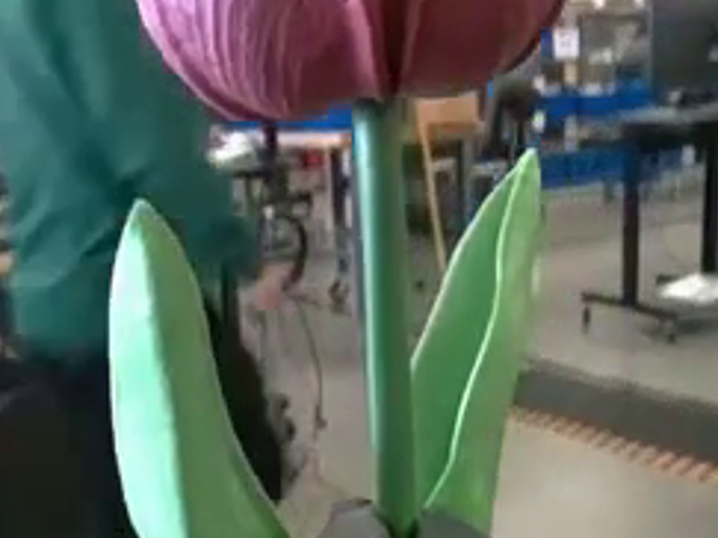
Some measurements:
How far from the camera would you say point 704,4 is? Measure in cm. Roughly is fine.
381 cm
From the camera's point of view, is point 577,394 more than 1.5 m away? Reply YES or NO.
YES
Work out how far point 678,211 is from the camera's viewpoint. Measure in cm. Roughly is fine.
546 cm
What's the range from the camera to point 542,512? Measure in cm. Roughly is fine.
260 cm
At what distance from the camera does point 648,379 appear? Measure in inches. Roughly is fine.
143 in
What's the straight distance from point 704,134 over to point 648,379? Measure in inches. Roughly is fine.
43 in
